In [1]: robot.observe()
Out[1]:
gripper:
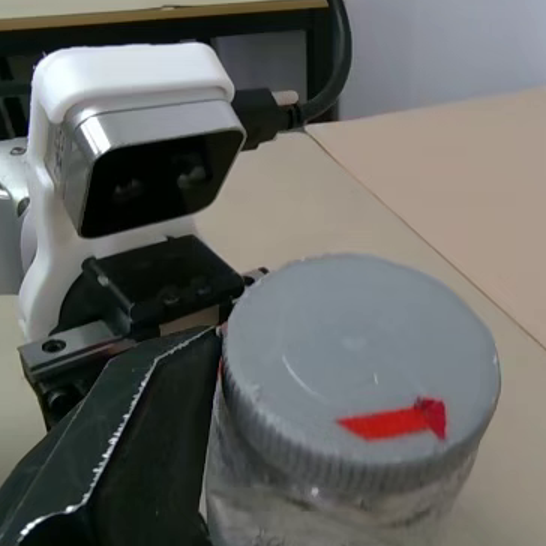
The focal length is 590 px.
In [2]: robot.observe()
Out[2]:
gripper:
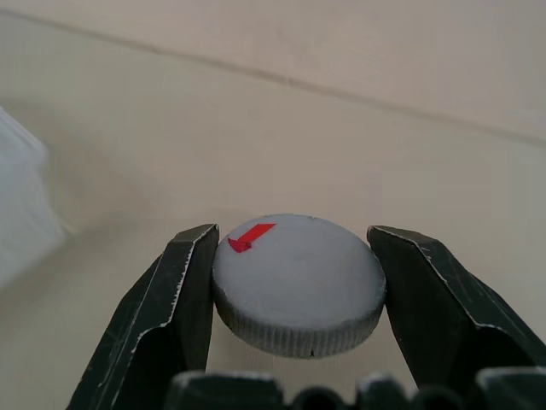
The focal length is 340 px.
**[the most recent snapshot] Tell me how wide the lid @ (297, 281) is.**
To fit around the lid @ (297, 281), the fingers should spread 4.3 cm.

